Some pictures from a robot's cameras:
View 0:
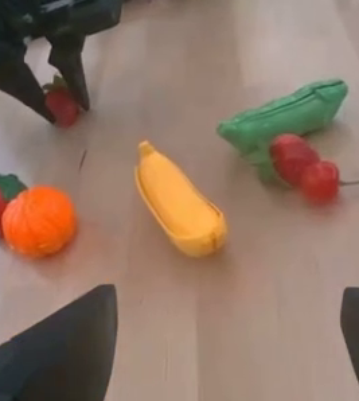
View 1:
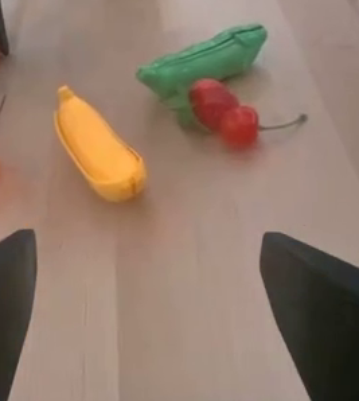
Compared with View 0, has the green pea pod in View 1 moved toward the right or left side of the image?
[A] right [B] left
[B]
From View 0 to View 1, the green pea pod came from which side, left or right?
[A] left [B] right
[B]
